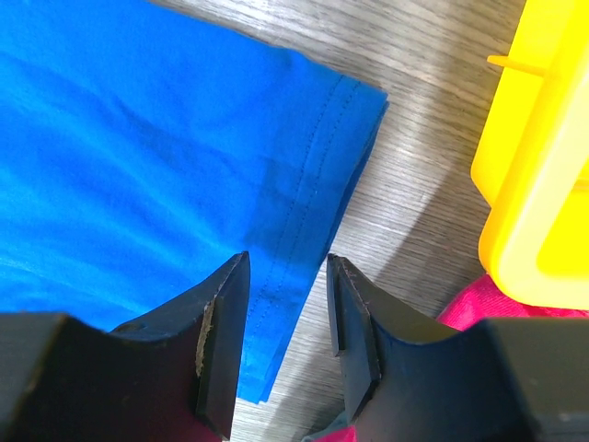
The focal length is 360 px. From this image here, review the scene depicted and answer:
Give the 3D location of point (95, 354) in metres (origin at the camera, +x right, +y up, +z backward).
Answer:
(-0.024, -0.016, -0.042)

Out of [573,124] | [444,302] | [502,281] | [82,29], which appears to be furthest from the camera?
[444,302]

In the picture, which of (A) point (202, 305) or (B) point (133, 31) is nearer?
(A) point (202, 305)

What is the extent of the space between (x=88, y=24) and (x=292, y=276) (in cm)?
12.6

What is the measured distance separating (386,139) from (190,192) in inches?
3.32

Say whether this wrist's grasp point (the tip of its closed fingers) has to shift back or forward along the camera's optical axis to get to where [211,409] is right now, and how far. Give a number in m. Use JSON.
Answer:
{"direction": "back", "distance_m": 0.066}

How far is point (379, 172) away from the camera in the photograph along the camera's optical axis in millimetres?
155

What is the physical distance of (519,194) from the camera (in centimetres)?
9.3

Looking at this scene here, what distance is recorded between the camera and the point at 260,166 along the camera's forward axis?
147 millimetres

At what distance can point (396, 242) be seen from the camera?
0.17m

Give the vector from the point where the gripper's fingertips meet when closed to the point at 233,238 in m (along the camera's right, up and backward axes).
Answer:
(-0.025, 0.010, -0.010)

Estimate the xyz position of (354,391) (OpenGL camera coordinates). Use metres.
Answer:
(0.016, -0.045, -0.095)

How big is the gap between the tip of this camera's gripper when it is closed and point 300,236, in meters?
0.02

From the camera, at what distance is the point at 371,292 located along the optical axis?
101 mm

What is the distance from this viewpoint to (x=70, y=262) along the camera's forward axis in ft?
0.55

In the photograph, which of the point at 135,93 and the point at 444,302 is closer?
the point at 135,93

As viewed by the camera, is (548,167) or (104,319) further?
(104,319)

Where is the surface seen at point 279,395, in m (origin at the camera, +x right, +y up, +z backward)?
(-0.011, -0.114, -0.234)

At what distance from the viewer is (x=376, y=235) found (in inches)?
6.70

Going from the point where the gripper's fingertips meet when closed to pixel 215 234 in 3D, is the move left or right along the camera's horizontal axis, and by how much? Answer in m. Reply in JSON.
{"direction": "left", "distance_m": 0.032}

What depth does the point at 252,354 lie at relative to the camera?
191mm

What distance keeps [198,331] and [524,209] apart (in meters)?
0.09

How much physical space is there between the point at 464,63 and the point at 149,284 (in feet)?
0.54

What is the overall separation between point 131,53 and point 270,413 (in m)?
0.23

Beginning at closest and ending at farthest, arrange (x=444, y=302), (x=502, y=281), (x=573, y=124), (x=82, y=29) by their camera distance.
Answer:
1. (x=573, y=124)
2. (x=502, y=281)
3. (x=82, y=29)
4. (x=444, y=302)

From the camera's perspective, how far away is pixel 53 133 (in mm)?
143
